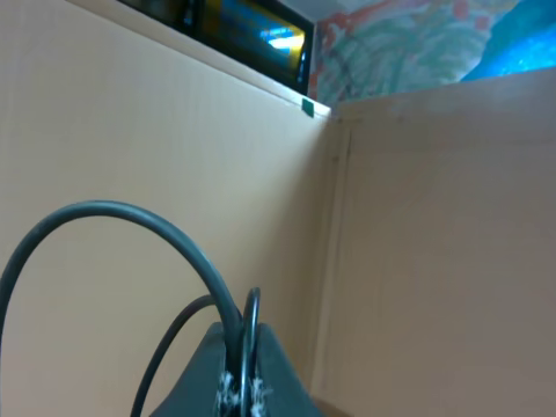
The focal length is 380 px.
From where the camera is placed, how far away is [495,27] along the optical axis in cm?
259.4

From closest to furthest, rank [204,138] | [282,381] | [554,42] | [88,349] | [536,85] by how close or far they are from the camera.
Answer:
[282,381], [88,349], [204,138], [536,85], [554,42]

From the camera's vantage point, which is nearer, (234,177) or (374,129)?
(234,177)

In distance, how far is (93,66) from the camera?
55.0cm

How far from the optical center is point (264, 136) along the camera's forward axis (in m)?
0.845

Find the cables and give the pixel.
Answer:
(104, 209)

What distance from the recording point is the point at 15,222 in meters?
0.478

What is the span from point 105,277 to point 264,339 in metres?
0.573

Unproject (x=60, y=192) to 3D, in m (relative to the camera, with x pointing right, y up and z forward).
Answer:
(-0.318, 0.023, 0.521)

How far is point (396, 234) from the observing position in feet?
2.999

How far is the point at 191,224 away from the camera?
2.307 ft

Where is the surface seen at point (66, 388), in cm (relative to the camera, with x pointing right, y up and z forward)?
(-32.2, -27.5, 54.0)

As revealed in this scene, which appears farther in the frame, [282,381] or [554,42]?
[554,42]

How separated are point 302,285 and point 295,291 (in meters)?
0.032

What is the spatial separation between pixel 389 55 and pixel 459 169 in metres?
2.588

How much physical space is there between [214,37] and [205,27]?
4.09 inches

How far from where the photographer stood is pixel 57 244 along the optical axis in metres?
0.520

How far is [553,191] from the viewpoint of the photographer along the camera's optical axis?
28.67 inches
